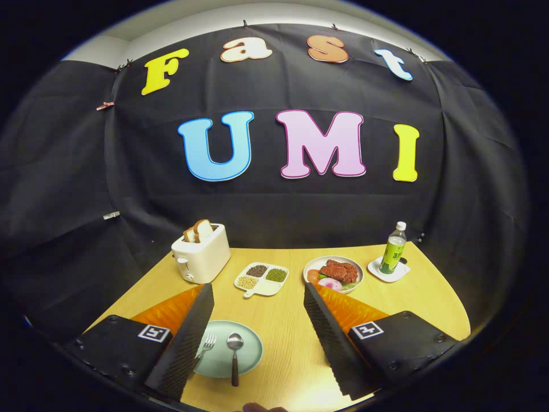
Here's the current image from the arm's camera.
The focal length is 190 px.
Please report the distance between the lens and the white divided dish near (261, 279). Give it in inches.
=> The depth is 22.9 in.
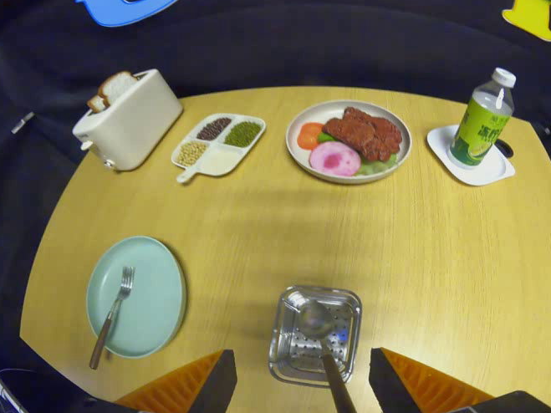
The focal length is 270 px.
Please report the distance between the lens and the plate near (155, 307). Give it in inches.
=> The depth is 13.9 in.
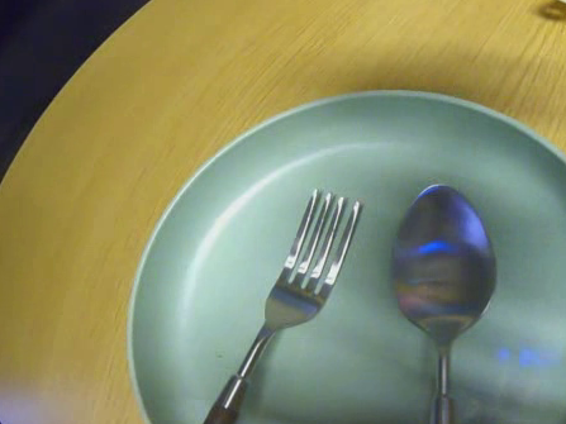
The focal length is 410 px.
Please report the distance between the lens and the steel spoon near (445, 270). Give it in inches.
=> The depth is 5.4 in.
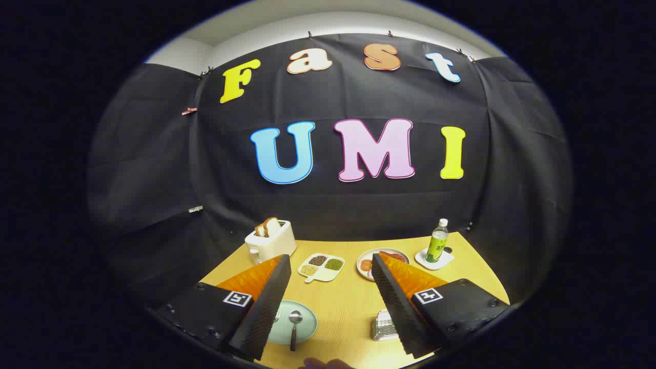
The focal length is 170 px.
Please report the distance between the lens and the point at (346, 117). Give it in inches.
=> The depth is 26.6 in.
